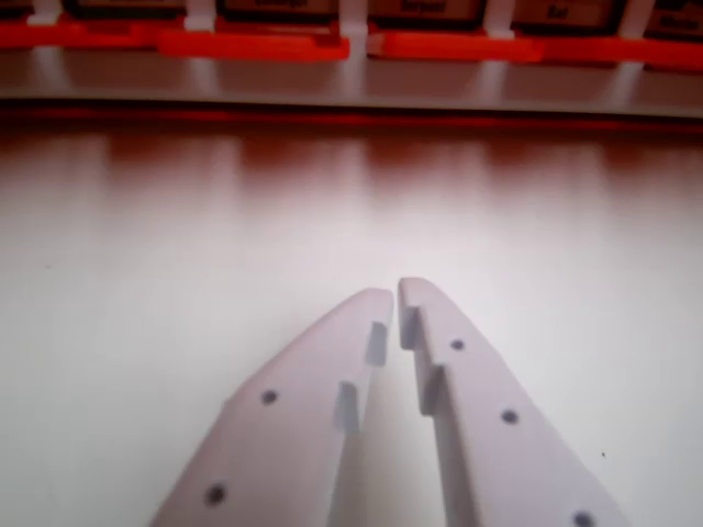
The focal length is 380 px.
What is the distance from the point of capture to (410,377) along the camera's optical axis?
8.8 cm

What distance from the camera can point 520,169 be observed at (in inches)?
3.97

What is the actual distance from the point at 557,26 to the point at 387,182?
0.171ft

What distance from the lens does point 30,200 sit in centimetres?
9.0

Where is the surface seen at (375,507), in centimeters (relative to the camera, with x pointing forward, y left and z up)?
(8.3, -0.4, -5.6)

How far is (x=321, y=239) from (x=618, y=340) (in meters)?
0.077

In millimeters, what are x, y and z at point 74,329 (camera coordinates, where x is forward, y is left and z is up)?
(85, 62, -17)

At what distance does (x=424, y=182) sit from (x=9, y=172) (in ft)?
0.333

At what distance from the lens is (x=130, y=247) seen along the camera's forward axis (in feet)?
0.293

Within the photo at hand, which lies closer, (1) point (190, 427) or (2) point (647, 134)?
(1) point (190, 427)

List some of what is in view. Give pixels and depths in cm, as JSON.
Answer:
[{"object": "pale tabletop", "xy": [165, 253], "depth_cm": 9.0}]

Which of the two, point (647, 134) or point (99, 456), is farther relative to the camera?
point (647, 134)

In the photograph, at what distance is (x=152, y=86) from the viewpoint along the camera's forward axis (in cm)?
8.4

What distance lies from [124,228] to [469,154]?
0.088 m

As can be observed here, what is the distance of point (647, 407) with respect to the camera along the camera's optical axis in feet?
0.296

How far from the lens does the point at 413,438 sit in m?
0.086

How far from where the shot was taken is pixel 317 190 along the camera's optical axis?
3.77 inches
